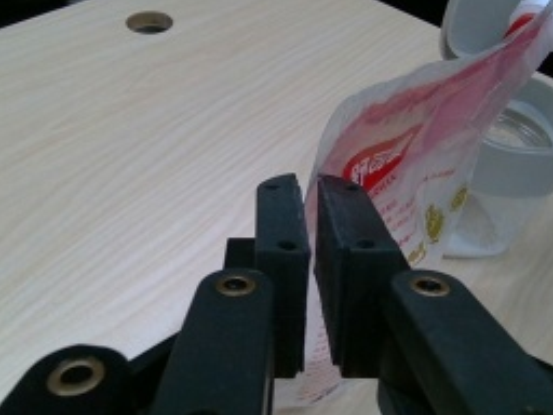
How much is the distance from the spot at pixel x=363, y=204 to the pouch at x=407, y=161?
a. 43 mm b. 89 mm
a.
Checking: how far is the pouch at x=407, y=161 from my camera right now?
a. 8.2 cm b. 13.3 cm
b.
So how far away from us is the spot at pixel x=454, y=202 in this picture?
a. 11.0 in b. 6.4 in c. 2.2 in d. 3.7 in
b.
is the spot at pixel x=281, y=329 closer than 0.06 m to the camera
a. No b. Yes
a.
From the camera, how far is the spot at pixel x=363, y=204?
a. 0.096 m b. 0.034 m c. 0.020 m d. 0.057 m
a.
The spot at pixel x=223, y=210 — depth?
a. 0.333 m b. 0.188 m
a.
